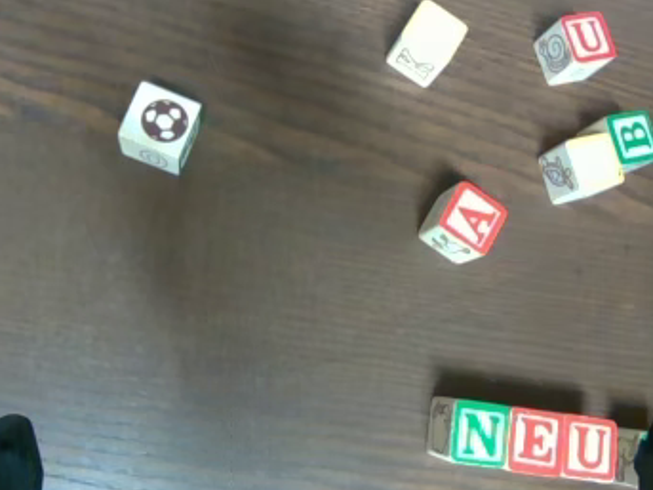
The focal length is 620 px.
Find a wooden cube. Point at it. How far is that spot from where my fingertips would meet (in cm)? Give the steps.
Where the fingertips would meet: pixel (327, 453), depth ~ 9.5 cm
Wooden cube: pixel (419, 54), depth ~ 33.9 cm
Forward = object depth - fingertip depth = 33.9 - 9.5 = 24.4 cm
Right of the fingertips ~ 4.8 cm
Down from the fingertips ~ -13.2 cm
Straight-line distance = sqrt(forward**2 + right**2 + down**2) = sqrt(24.4**2 + 4.8**2 + (-13.2)**2) = 28.2 cm
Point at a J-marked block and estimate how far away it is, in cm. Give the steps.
Pixel: (467, 216)
Opposite edges: (444, 253), (484, 193)
Apparent span = sqrt((484 - 444)**2 + (253 - 193)**2) = 72 px
Real span ~ 3.8 cm
Depth = focal length * real span / apparent span = 620 * 3.8 / 72 = 32.7 cm
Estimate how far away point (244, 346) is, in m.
0.307
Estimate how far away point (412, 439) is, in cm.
31.8
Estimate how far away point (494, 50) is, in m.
0.378
